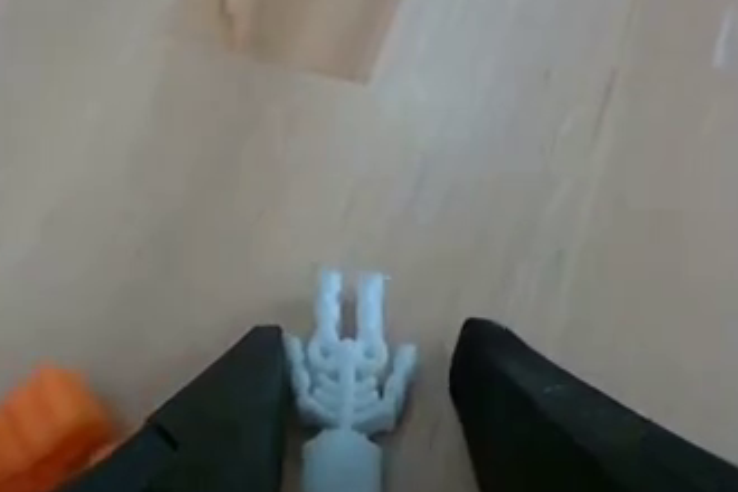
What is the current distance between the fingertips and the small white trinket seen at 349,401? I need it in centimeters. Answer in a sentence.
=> From the end effector fingertips to the small white trinket seen at 349,401 it is 0.8 cm.
